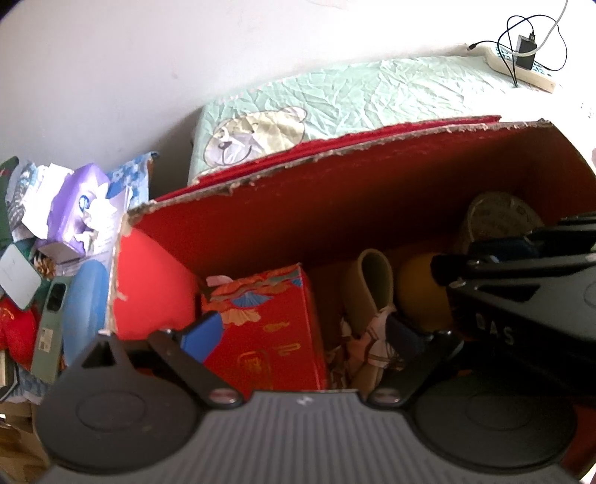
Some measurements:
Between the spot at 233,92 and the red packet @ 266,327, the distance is 43 centimetres.
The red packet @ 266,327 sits 17 centimetres from the camera.
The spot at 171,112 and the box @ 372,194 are 45 centimetres apart.
